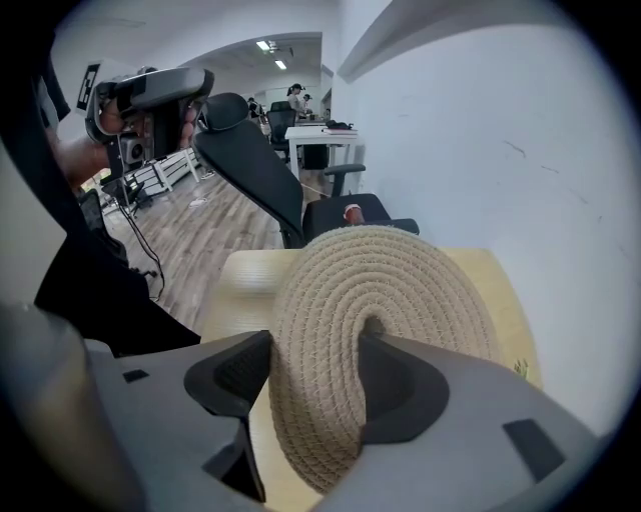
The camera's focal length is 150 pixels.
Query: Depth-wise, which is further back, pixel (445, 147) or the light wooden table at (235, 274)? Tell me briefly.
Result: Comparing the light wooden table at (235, 274) and pixel (445, 147), the more distant object is pixel (445, 147).
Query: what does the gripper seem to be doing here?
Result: it seems to be picking up or placing a woven oval mat.
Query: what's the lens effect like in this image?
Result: strong fisheye distortion with dark corners
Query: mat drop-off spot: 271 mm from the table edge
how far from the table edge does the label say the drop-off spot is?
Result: the label says 271 mm from the table edge.
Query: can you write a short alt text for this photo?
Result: a fisheye view of gripper jaws at a woven, coiled oval mat over a light wooden surface in an office.
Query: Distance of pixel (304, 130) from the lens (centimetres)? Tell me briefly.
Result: The estimated depth of pixel (304, 130) from the camera is 109.2 centimeters.
